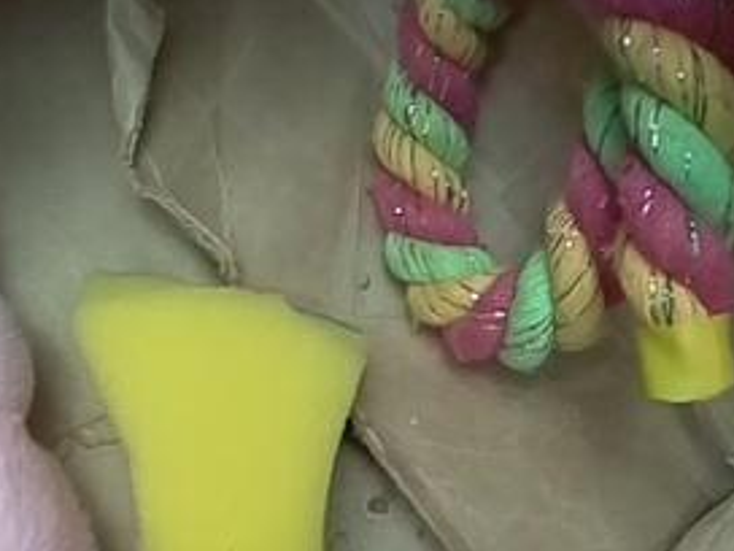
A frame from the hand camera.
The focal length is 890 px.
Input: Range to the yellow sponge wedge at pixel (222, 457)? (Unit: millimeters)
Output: About 134mm
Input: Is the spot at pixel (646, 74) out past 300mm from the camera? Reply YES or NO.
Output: NO
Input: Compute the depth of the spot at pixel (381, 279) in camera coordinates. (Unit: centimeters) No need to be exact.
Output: About 18cm
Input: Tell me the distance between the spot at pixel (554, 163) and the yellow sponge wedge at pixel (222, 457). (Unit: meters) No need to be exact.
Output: About 0.08m
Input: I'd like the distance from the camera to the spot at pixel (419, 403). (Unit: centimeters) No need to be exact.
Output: About 17cm
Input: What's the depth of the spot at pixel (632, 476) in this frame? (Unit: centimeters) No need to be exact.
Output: About 17cm
